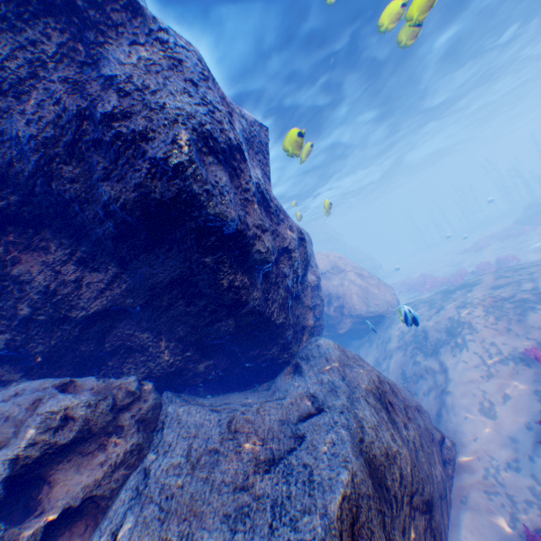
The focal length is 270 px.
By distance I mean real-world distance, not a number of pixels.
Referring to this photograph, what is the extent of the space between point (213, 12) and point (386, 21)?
4.89 metres

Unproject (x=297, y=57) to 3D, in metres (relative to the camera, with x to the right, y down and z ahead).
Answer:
(1.02, -8.18, 10.41)

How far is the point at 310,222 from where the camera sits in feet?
143

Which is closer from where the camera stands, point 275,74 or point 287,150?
point 287,150

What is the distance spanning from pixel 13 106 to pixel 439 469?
8472mm

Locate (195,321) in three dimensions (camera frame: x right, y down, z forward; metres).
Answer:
(-1.26, 0.86, 4.55)

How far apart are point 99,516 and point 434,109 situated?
29.7m

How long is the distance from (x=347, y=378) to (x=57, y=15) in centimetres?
604

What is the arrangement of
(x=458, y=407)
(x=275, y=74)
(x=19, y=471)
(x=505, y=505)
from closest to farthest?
(x=19, y=471)
(x=505, y=505)
(x=458, y=407)
(x=275, y=74)

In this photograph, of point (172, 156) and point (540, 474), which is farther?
point (540, 474)

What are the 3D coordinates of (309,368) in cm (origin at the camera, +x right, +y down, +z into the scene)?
(72, 179, 497)

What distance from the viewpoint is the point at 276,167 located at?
1864cm

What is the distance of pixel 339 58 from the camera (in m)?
11.6

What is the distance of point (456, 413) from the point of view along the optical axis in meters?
6.50

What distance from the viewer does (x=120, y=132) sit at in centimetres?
302

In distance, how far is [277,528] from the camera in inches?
89.9

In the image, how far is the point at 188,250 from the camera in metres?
3.85

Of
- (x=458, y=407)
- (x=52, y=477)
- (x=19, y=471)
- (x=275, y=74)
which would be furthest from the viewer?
(x=275, y=74)

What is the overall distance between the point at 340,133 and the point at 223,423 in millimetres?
19301

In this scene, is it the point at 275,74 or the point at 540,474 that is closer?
the point at 540,474

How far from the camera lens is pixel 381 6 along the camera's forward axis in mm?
10023

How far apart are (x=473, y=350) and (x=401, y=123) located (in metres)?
21.1

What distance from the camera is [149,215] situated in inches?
133
